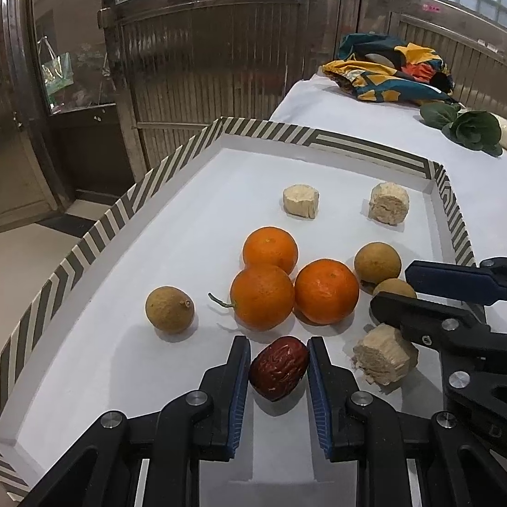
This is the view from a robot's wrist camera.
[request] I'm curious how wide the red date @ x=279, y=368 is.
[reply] 2.8 cm
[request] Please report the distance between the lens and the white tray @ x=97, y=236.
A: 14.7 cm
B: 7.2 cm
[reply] A
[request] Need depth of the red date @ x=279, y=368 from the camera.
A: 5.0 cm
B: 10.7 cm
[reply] B
